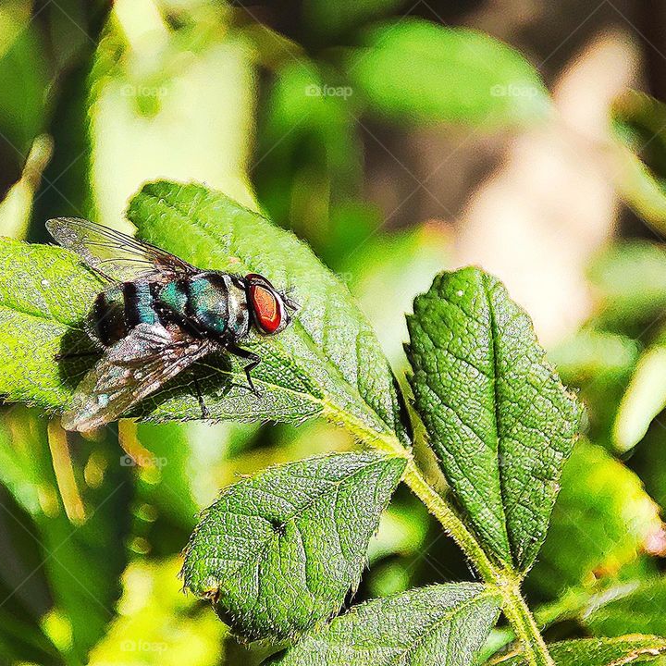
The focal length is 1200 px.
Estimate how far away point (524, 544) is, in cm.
5.3
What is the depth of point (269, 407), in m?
0.05
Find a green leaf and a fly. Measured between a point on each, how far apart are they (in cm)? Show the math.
Green leaf: at (490, 410), depth ≈ 5.3 cm
Fly: at (159, 319), depth ≈ 5.8 cm
Gap across the image ≈ 1.6 cm
Depth gap = 5.8 − 5.3 = 0.5 cm
Total distance = √(gap across the image² + depth gap²) = √(1.6² + 0.5²) = 1.7 cm
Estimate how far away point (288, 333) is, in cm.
5.5
